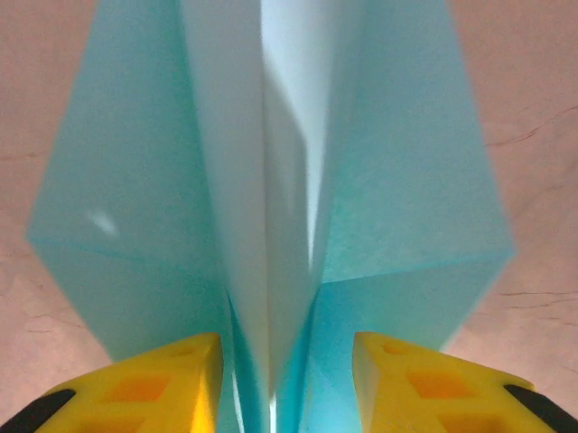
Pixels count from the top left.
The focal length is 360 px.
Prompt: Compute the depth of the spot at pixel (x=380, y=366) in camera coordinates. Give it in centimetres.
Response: Looks like 7.1 centimetres.

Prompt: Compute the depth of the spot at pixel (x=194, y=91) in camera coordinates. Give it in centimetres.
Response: Looks like 11.0 centimetres.

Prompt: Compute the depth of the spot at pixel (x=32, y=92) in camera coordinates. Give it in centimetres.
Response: Looks like 10.9 centimetres.

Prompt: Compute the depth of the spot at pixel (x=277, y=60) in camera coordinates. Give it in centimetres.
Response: Looks like 11.1 centimetres.

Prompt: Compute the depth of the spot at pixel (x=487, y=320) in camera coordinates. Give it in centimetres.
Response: Looks like 11.4 centimetres.

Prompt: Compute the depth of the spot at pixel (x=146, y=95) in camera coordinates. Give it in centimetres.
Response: Looks like 10.9 centimetres.

